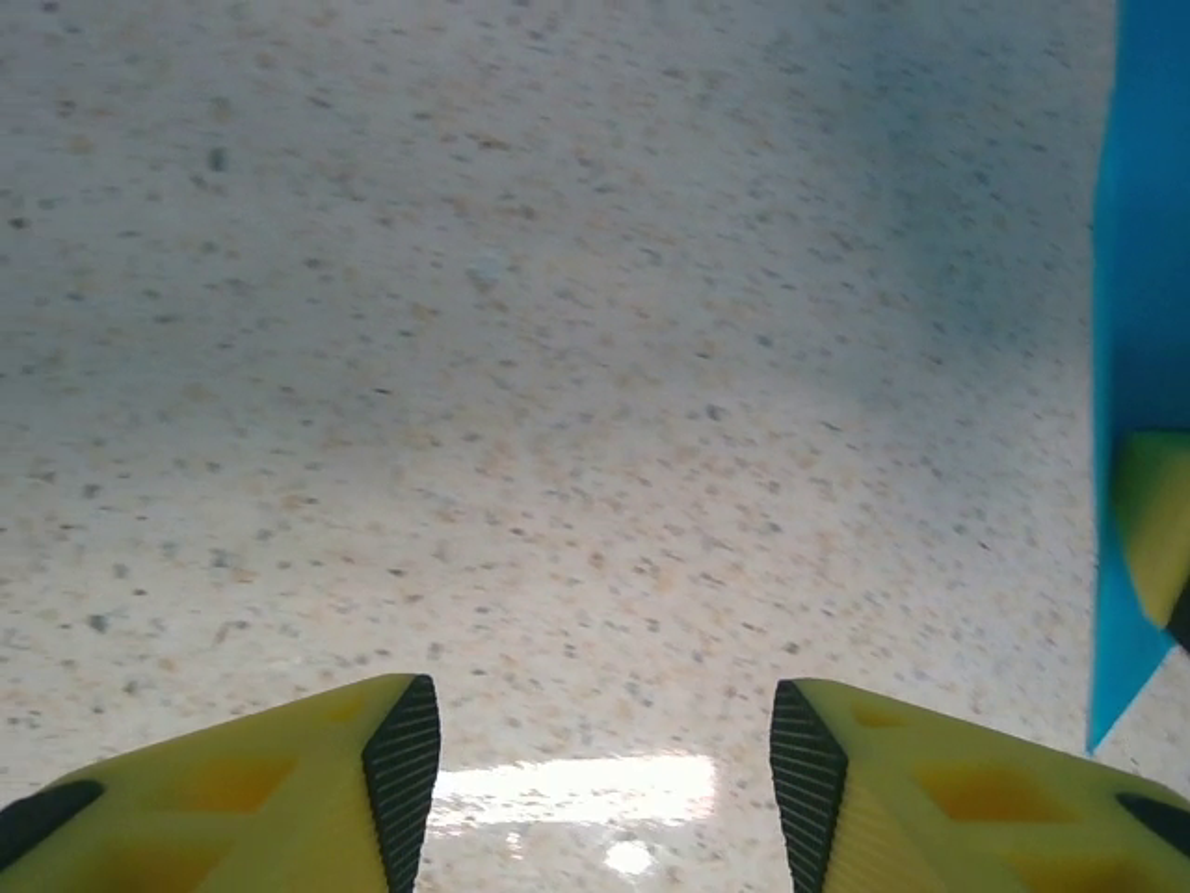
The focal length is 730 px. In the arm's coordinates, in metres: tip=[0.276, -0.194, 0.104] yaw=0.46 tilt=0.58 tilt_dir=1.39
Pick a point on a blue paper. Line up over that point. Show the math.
Blue paper: pixel (1142, 203)
Spot straight below the gripper: (469, 577)
Gap right in the picture ≈ 0.120 m
Gap up in the picture ≈ 0.081 m
Picture right, in the arm's axes = (cos(yaw), sin(yaw)) = (cos(0.46), sin(0.46)) = (0.896, 0.444)
Picture up, in the arm's axes = (-sin(yaw), cos(yaw)) = (-0.444, 0.896)
Move = gap right * picture right + gap up * picture up = 0.120 * (0.896, 0.444) + 0.081 * (-0.444, 0.896) = (0.072, 0.126) m
Goal = tip + move = (0.276, -0.194) + (0.072, 0.126) = (0.348, -0.068) m
Length of the move = sqrt(0.072^2 + 0.126^2) = 0.145 m
Lined up before the move (within 0.02 m)? 0.145 >= 0.02, so no
